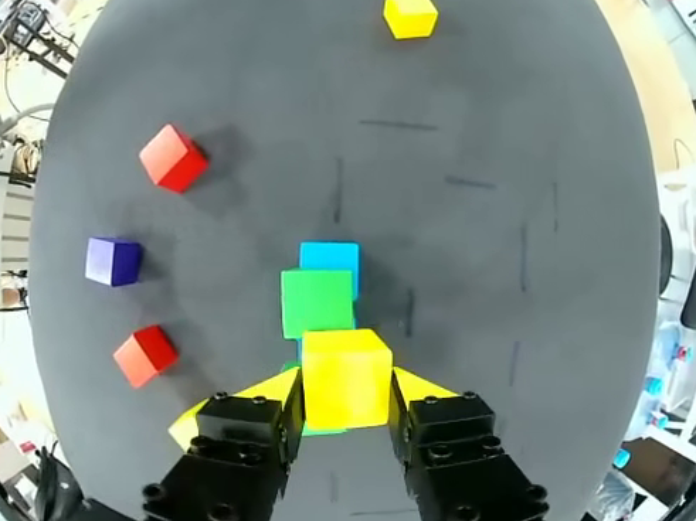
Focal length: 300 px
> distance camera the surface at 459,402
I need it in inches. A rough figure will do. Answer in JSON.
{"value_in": 3}
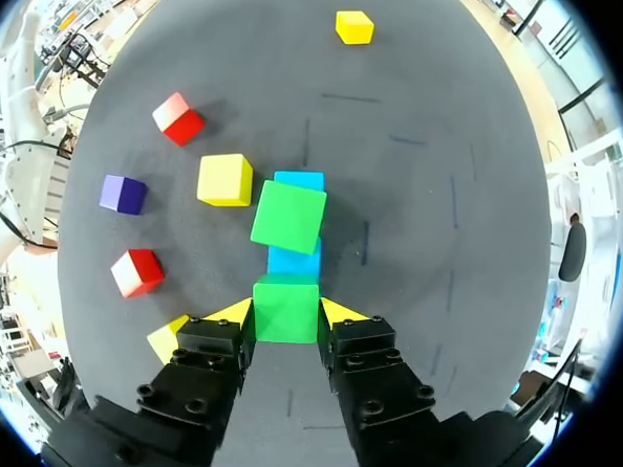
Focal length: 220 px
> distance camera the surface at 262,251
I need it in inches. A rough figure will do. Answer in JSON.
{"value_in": 6}
